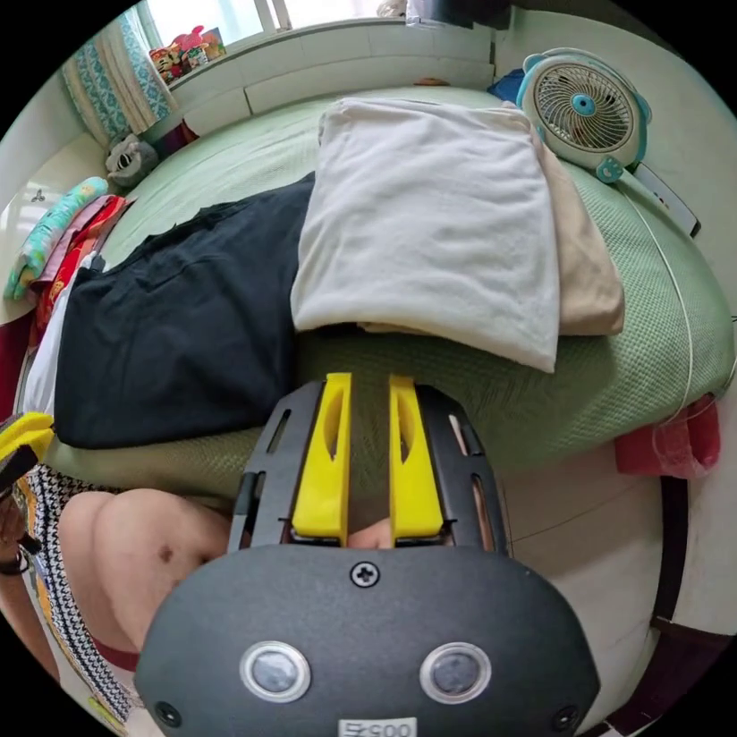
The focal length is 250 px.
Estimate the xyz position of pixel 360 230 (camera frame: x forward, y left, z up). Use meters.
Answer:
(0.173, 0.007, 0.103)

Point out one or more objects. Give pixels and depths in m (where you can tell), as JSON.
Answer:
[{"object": "black t-shirt", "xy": [176, 335], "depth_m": 0.309}, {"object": "small fan", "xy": [583, 112]}]

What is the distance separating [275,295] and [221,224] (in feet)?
0.960

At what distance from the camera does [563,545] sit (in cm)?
55.6

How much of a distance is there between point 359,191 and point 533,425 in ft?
0.915

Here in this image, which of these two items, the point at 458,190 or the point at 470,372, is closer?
the point at 458,190

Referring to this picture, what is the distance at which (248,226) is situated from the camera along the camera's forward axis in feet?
1.220

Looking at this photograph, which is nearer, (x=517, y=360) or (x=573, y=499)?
(x=517, y=360)

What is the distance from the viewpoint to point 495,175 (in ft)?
0.597

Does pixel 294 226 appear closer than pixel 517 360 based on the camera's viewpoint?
No

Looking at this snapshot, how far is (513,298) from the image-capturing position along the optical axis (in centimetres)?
16.2

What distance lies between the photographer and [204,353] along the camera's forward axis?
0.282m

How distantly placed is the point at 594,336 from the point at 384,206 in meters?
0.268

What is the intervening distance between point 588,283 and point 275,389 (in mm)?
334

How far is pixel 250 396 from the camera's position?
0.248 meters

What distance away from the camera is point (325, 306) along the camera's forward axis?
0.176 meters

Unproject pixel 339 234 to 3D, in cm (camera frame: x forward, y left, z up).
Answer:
(18.0, 2.3, 10.4)

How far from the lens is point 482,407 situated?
22.6cm
